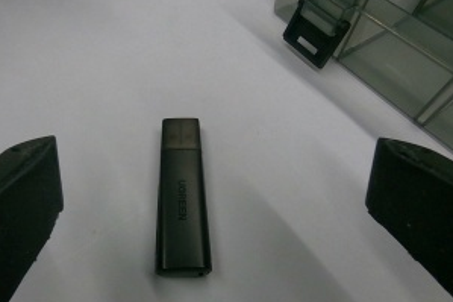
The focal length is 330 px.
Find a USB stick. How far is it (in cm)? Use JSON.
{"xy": [182, 248], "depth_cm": 10.7}
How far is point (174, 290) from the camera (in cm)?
10.9
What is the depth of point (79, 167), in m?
0.135
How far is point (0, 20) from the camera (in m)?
0.189
